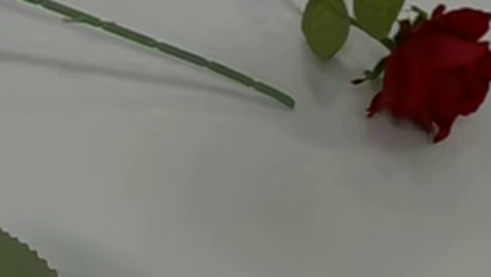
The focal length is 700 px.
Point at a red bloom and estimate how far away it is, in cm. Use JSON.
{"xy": [435, 73], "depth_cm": 42.7}
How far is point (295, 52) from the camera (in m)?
0.474
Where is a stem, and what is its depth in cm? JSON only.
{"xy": [268, 93], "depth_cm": 44.7}
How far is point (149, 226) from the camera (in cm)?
37.7
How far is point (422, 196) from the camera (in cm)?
45.6
